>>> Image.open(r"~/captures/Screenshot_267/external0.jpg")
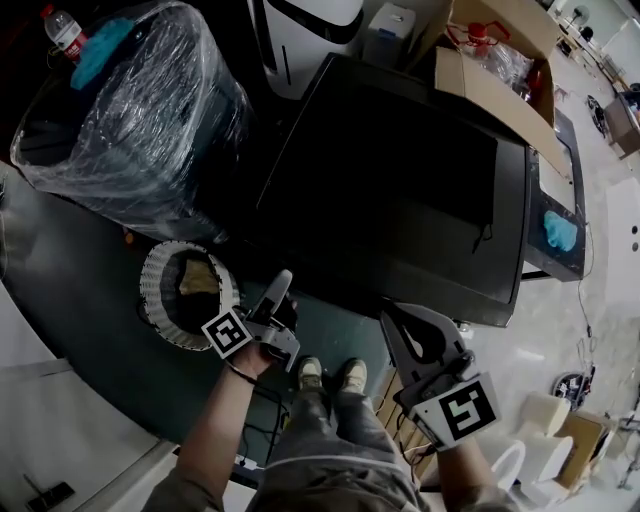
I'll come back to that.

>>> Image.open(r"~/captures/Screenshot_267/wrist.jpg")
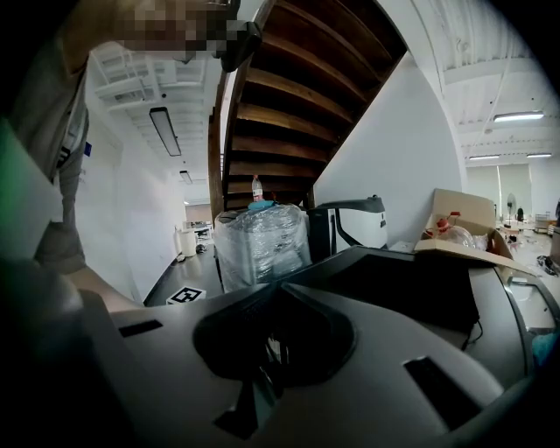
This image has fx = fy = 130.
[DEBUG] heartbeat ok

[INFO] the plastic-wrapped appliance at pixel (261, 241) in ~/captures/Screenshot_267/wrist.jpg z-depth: 0.65 metres
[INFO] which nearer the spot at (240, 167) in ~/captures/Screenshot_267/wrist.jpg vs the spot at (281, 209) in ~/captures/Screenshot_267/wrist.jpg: the spot at (281, 209) in ~/captures/Screenshot_267/wrist.jpg
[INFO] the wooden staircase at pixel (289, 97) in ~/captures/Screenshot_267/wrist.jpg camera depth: 0.79 metres
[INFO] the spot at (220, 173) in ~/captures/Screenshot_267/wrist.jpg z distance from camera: 1.39 metres
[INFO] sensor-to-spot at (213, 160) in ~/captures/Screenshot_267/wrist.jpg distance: 1.36 metres
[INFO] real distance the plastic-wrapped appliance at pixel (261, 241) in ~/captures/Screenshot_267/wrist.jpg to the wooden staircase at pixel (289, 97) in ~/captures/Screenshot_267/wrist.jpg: 1.06 metres
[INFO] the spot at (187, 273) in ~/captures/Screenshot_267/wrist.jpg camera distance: 2.39 metres
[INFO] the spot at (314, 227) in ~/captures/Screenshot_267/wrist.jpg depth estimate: 1.23 metres
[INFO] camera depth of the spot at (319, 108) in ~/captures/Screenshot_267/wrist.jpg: 0.91 metres
